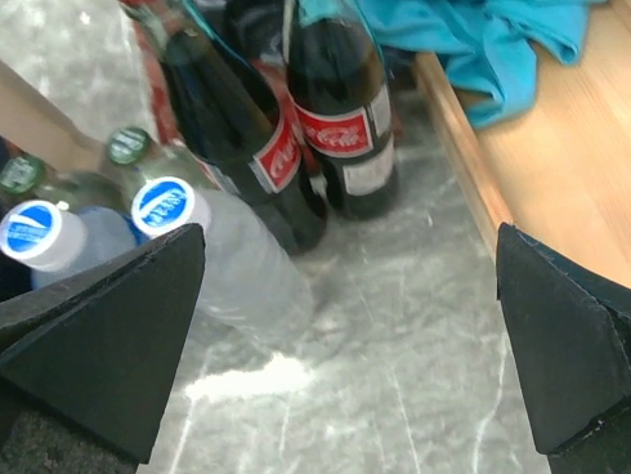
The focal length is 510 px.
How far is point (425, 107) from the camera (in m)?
0.48
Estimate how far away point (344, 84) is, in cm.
27.9
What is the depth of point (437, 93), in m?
0.43
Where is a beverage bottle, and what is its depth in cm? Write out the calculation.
Position in the image: (62, 242)
Endpoints: (7, 254), (118, 212)
Span in the image = sqrt((118 - 7)^2 + (254 - 212)^2) = 119 px
Actual span: about 6.0 cm
Depth = focal length * actual span / span in the image = 510 * 6.0 / 119 = 25.7 cm
